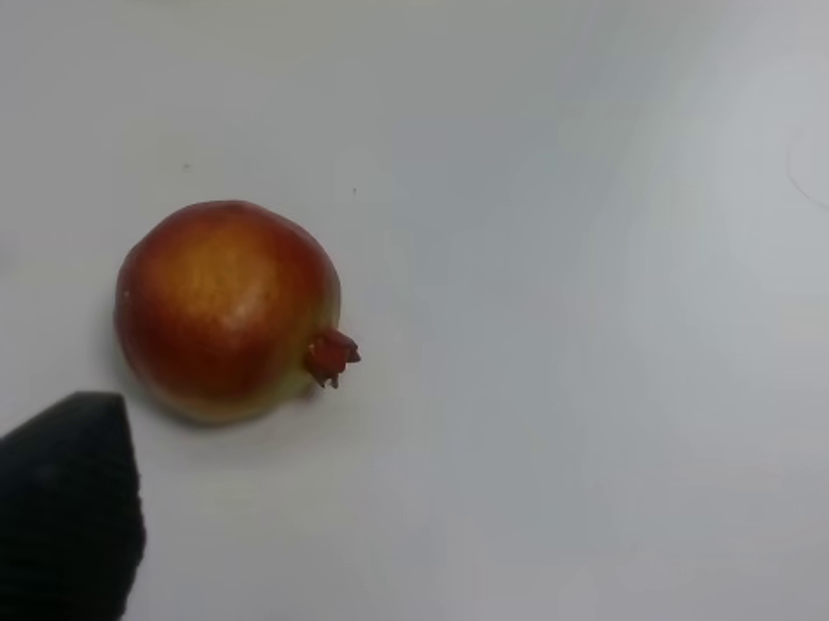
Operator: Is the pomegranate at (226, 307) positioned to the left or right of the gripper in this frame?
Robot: left
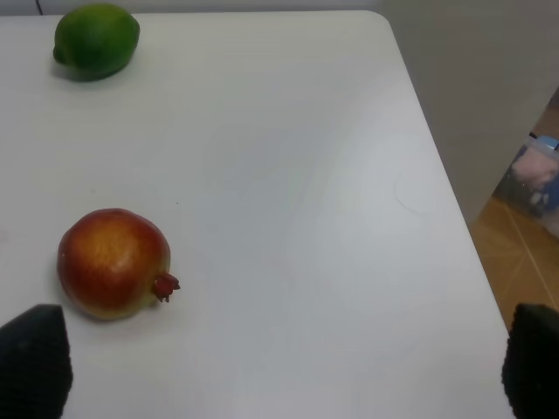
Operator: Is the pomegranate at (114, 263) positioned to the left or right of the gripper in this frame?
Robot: left
